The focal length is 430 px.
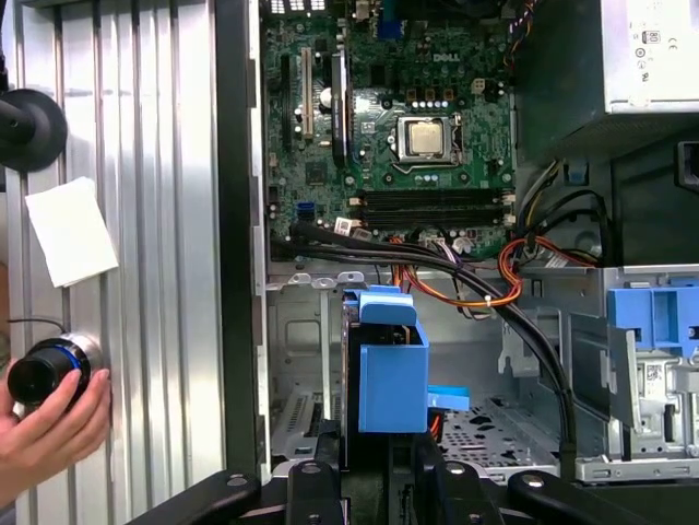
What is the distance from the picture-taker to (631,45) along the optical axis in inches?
11.42

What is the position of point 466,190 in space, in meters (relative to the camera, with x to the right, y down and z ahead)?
(0.115, -0.076, 0.424)

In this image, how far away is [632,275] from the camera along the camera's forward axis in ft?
0.932

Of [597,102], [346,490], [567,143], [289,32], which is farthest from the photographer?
[289,32]

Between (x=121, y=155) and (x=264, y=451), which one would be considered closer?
(x=264, y=451)

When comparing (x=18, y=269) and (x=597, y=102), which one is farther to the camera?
(x=18, y=269)

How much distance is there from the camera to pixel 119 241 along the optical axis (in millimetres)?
438

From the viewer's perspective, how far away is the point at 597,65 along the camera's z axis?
29.6 cm

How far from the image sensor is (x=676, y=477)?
282 mm

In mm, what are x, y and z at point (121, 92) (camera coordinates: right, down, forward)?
(-235, -181, 440)

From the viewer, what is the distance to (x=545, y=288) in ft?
1.215

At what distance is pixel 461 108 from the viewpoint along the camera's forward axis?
42.8cm

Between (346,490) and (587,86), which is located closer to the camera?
(346,490)

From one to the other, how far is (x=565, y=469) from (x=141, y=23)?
548 mm

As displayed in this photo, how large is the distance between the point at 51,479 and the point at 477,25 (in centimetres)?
63.1

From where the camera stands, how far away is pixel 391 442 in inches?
5.00

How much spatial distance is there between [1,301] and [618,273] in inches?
25.20

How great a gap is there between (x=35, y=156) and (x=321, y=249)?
1.043 ft

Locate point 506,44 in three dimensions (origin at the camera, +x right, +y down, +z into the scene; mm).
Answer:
(157, -224, 429)

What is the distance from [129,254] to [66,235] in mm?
66

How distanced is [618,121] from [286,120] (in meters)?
0.283

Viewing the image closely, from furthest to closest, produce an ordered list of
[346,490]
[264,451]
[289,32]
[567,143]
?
1. [289,32]
2. [567,143]
3. [264,451]
4. [346,490]

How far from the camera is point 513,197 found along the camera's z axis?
1.345ft
